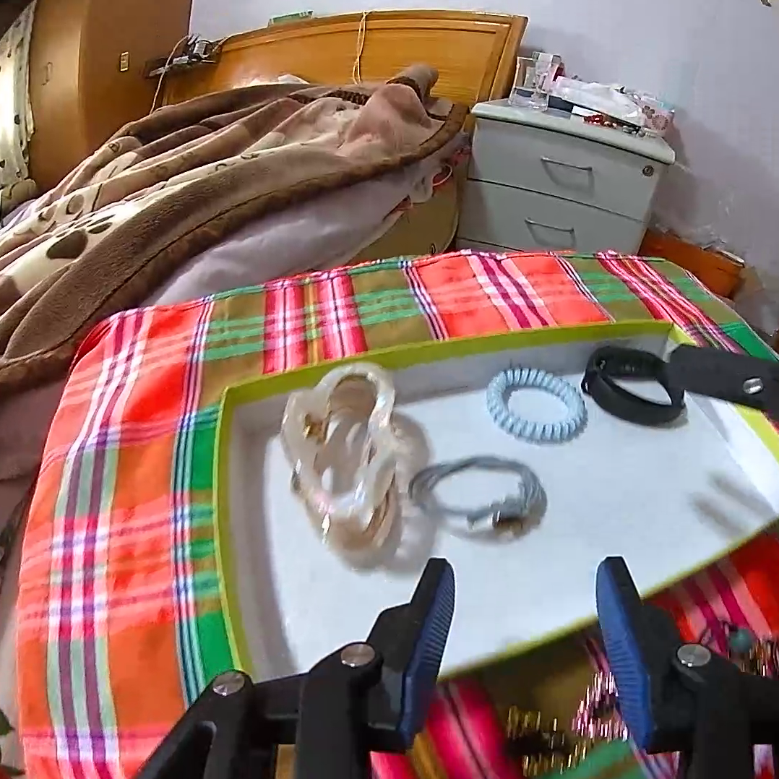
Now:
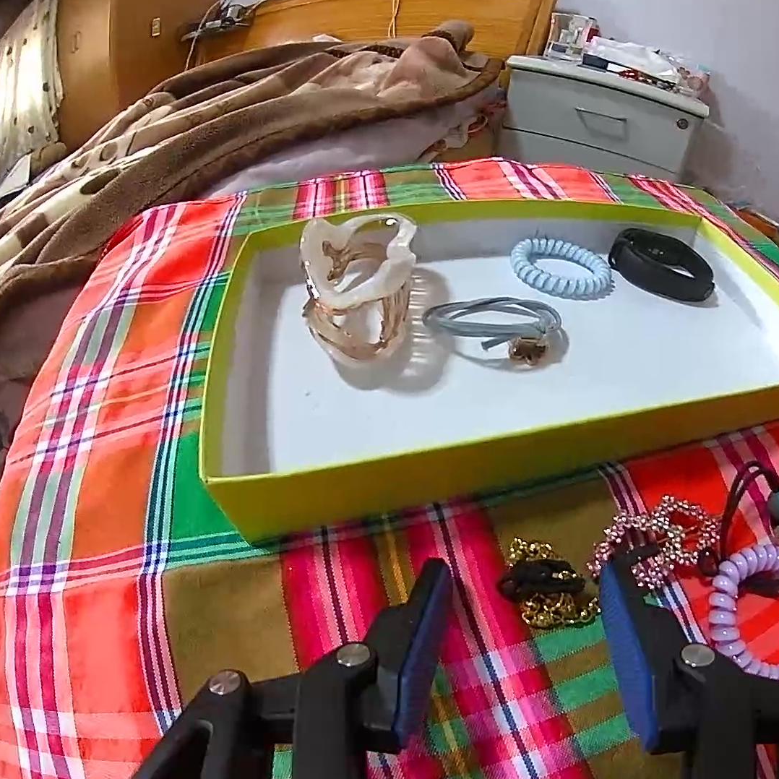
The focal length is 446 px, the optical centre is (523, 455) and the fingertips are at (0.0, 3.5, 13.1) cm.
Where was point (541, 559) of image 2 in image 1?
[534, 725]
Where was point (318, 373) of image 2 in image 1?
[317, 553]
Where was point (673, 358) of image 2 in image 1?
[645, 501]
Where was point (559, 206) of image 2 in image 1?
[531, 334]
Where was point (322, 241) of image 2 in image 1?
[303, 416]
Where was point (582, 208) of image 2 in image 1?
[554, 333]
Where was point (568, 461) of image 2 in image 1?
[551, 636]
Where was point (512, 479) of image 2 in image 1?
[504, 657]
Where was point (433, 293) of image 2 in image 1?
[415, 451]
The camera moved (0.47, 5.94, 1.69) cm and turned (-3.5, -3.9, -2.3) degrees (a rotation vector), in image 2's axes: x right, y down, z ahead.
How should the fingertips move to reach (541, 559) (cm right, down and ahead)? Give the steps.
Same point in image 1: (534, 725)
Lens distortion: too large to triangulate
Depth by eye ≈ 12.5 cm
Right of the camera = (x − centre x) × depth / focal length = (541 − 523) × 12.5 / 446 = 0.5 cm
Down from the camera = (y − centre y) × depth / focal length = (559 − 455) × 12.5 / 446 = 2.9 cm
Offset = (right, down, depth) − fingertips = (0.5, 2.9, 12.5) − (0.0, 3.5, 13.1) = (0.5, -0.6, -0.6) cm
Between the fingers? yes
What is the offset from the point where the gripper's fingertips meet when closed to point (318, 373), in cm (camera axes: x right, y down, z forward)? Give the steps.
Same point in image 1: (317, 553)
Lens distortion: too large to triangulate
Depth by eye ≈ 16.1 cm
Right of the camera ≈ -8.1 cm
Down from the camera ≈ -3.2 cm
Offset = (right, down, depth) − fingertips = (-8.1, -3.2, 16.1) − (0.0, 3.5, 13.1) = (-8.1, -6.7, 3.0) cm
Between the fingers? no
